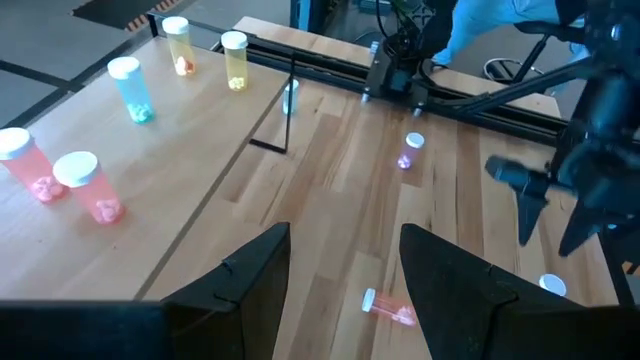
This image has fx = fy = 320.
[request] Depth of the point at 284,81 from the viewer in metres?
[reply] 0.407 meters
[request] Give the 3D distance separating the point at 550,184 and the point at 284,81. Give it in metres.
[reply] 0.343 meters
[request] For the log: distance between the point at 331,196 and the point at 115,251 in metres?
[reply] 0.298 meters
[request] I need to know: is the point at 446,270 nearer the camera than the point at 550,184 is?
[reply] Yes
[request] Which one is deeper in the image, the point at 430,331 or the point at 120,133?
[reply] The point at 120,133
